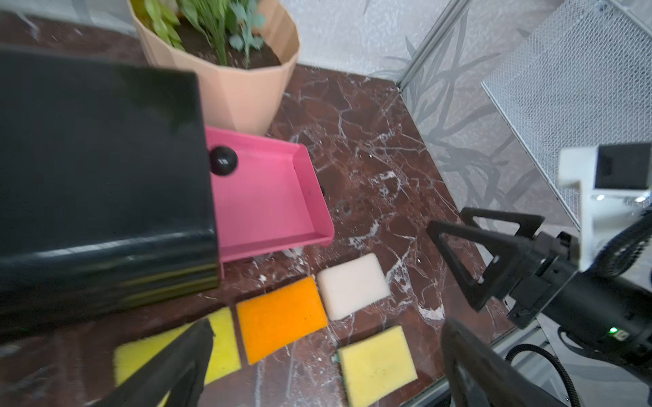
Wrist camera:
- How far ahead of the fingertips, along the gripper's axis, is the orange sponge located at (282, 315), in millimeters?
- 153 mm
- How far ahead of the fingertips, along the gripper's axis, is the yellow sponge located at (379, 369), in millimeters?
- 133 mm
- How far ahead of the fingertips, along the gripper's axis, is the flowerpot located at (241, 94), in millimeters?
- 243 mm
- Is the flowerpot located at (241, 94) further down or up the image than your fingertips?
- up
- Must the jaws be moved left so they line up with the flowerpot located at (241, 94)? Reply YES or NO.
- YES
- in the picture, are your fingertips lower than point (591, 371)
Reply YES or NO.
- NO
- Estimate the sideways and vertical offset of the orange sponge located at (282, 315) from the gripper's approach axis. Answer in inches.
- 2.3 in left; 7.3 in down
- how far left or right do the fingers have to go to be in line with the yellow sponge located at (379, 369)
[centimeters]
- 8.0 cm right
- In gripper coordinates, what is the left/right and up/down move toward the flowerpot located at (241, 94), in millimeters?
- 101 mm left; 73 mm up
